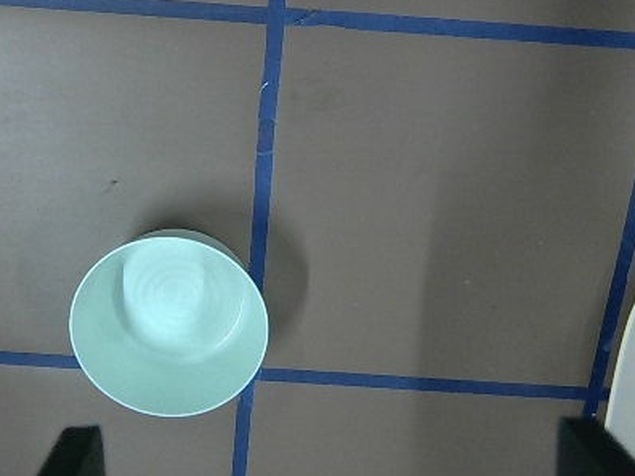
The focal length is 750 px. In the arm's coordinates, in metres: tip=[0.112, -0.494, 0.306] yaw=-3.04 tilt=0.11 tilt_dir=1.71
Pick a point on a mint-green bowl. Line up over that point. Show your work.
Mint-green bowl: at (169, 318)
Going straight down, the gripper lands at: (291, 159)
Gap right in the image ≈ -0.082 m
Gap up in the image ≈ -0.104 m
Image right, in the arm's axes = (cos(yaw), sin(yaw)) = (cos(-3.04), sin(-3.04)) = (-0.995, -0.101)
Image up, in the arm's axes = (-sin(yaw), cos(yaw)) = (0.101, -0.995)
Move = gap right × image right + gap up × image up = -0.082 × (-0.995, -0.101) + (-0.104) × (0.101, -0.995) = (0.071, 0.112) m
Target = tip + move = (0.112, -0.494) + (0.071, 0.112) = (0.183, -0.382) m
Length of the move = √(0.071² + 0.112²) = 0.133 m
Lined up before the move (within 0.02 m)? 0.133 ≥ 0.02, so no
